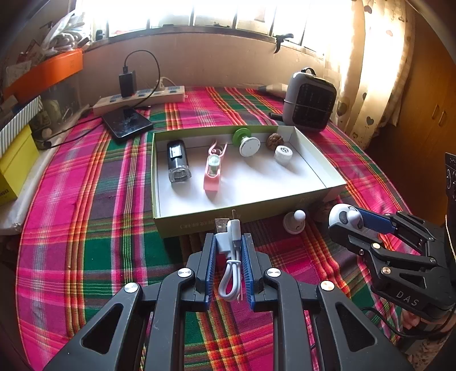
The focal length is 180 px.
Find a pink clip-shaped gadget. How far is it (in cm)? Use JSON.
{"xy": [213, 171], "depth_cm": 20.6}
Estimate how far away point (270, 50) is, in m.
0.46
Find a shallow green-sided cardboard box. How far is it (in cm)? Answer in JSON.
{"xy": [199, 225], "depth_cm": 16.0}
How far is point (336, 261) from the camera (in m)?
0.16
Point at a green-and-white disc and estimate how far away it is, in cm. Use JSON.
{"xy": [246, 143], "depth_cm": 23.9}
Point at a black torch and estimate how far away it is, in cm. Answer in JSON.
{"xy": [178, 159], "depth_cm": 20.6}
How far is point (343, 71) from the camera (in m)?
0.36
